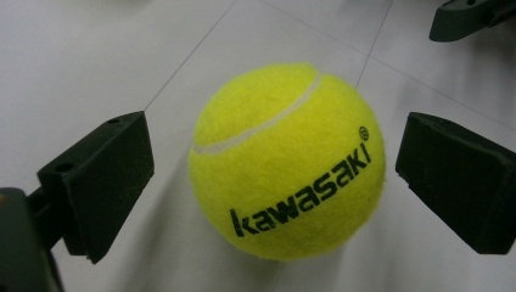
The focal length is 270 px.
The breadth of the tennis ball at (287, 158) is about 5.7 cm.
